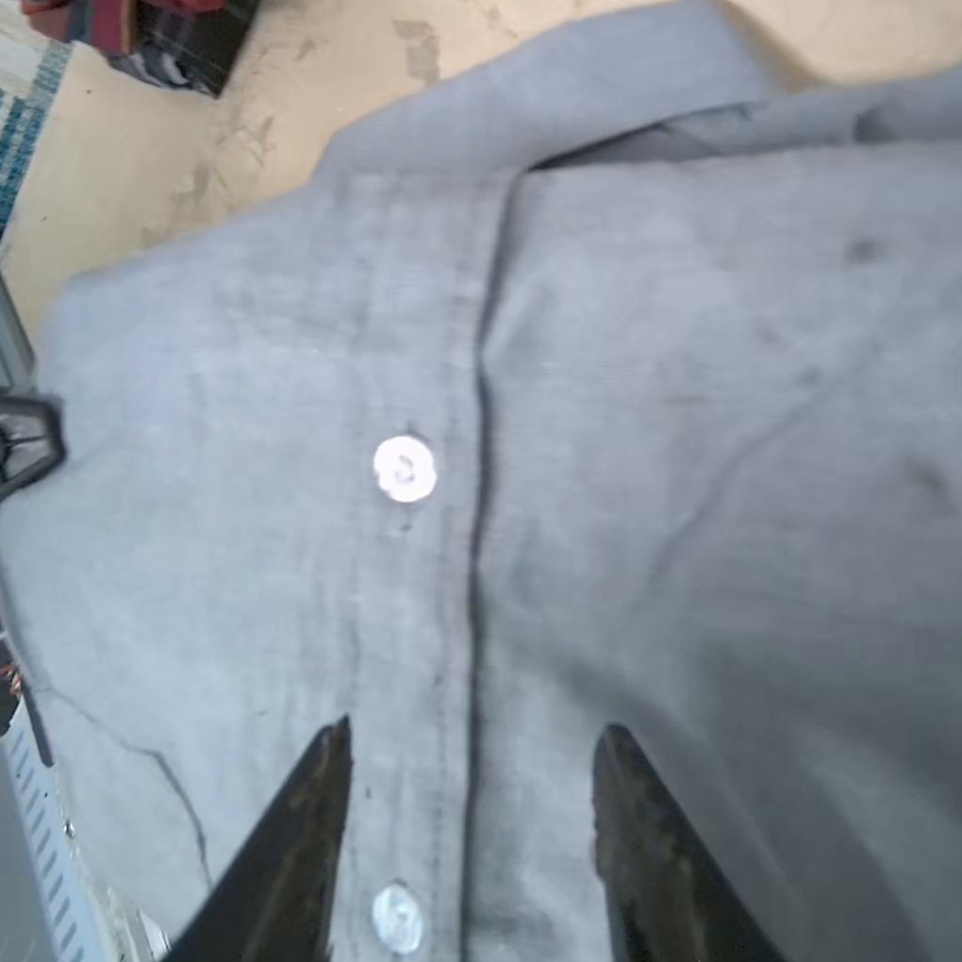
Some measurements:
Question: If the image were rotated a full 360 degrees, which side would the gray cloth at x=893, y=405 be on, left or right? Return JSON.
Answer: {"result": "right"}

Question: If air were blown at the gray cloth at x=893, y=405 from the photo's middle outward, which way would the gray cloth at x=893, y=405 be pushed, left or right? Return JSON.
Answer: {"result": "right"}

